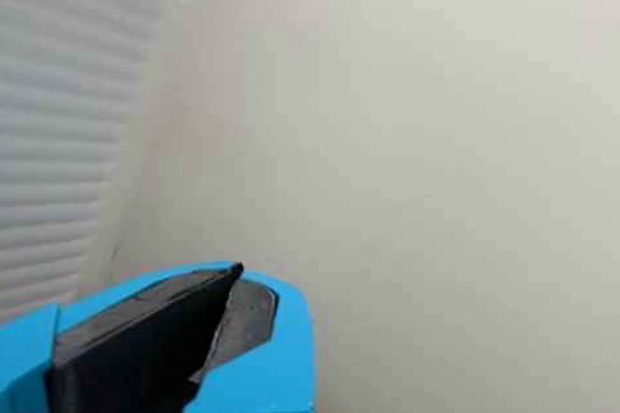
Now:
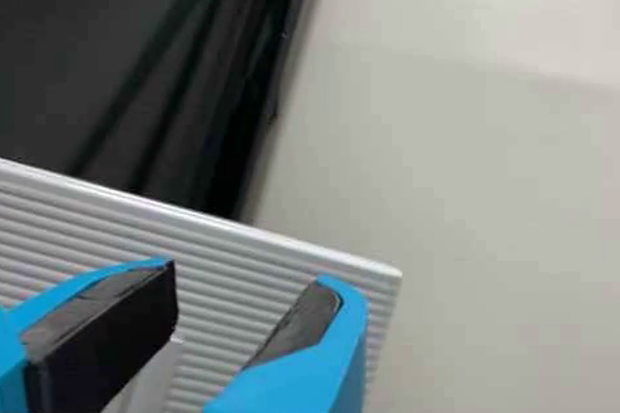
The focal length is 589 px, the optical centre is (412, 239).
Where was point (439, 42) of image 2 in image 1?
out of view
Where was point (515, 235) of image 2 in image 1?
[407, 31]
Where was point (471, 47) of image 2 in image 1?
out of view
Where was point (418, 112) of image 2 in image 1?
out of view
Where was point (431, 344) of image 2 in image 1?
[287, 153]
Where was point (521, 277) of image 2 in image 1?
[405, 86]
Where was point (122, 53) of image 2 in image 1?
out of view
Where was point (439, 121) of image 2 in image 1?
out of view
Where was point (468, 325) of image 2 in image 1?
[334, 137]
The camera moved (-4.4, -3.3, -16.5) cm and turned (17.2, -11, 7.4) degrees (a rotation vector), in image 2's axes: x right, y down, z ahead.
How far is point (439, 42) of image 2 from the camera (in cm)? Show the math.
In image 1: out of view, so can't triangulate
Estimated depth ≈ 108.9 cm
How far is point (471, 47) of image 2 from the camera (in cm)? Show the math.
In image 1: out of view, so can't triangulate
Estimated depth ≈ 107.0 cm
